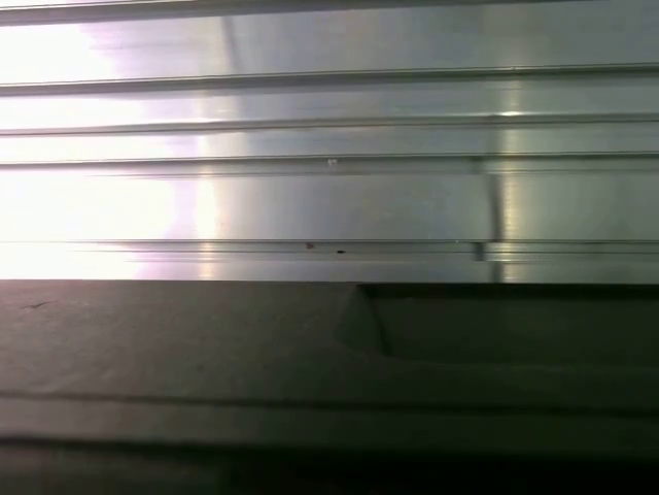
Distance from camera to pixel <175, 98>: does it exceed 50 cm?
nope

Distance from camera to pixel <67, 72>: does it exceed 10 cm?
yep

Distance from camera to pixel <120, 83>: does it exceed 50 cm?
nope

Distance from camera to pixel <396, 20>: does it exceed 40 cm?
nope

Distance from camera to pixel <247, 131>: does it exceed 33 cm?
nope

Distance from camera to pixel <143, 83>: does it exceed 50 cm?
nope

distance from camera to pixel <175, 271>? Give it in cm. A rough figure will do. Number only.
22

